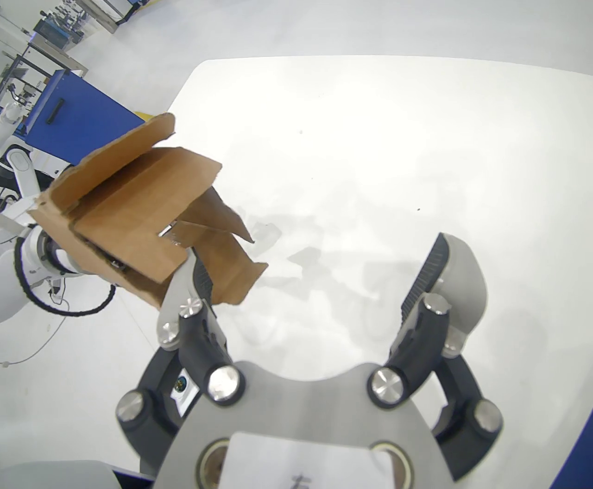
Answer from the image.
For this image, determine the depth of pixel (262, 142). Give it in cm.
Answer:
44.7 cm
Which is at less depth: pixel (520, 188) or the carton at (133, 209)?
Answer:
The carton at (133, 209)
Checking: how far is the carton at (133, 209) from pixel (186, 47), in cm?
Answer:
333.5 cm
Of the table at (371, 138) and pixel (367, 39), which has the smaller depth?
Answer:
The table at (371, 138)
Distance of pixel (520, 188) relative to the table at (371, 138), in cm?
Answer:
19.9 cm
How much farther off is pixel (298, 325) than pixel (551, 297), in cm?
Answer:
9.7 cm
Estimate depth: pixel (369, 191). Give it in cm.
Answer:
32.5 cm
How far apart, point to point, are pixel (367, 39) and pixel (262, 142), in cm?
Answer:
142.9 cm
